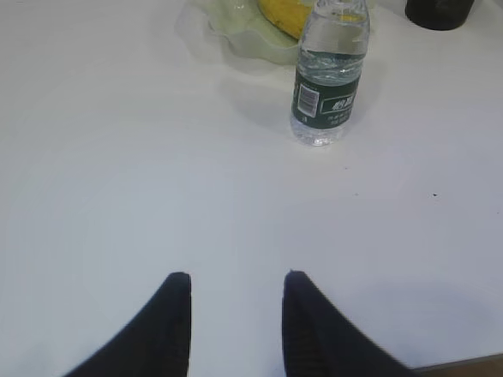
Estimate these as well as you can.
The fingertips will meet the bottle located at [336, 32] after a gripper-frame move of 8.3cm right, 7.1cm up and 26.5cm forward.
